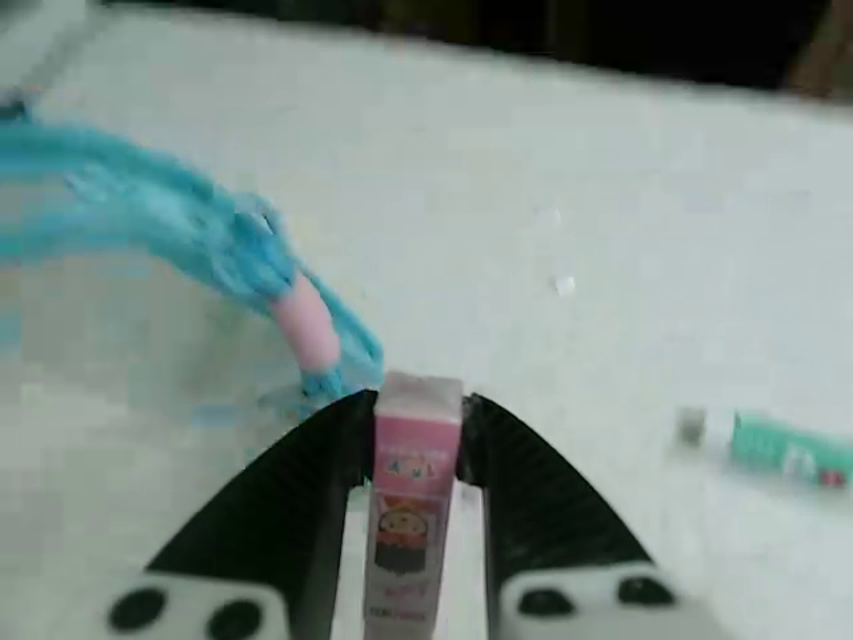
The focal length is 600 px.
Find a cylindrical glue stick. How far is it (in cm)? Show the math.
Pixel: (760, 443)
Edge pixels: (759, 469), (772, 419)
Size in pixels = sqrt((772 - 759)**2 + (469 - 419)**2) = 52 px
Physical size ~ 2.5 cm
Distance = focal length * physical size / size in pixels = 600 * 2.5 / 52 = 28.8 cm
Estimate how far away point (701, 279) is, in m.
0.332
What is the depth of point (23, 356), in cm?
36.2
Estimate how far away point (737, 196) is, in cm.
35.9
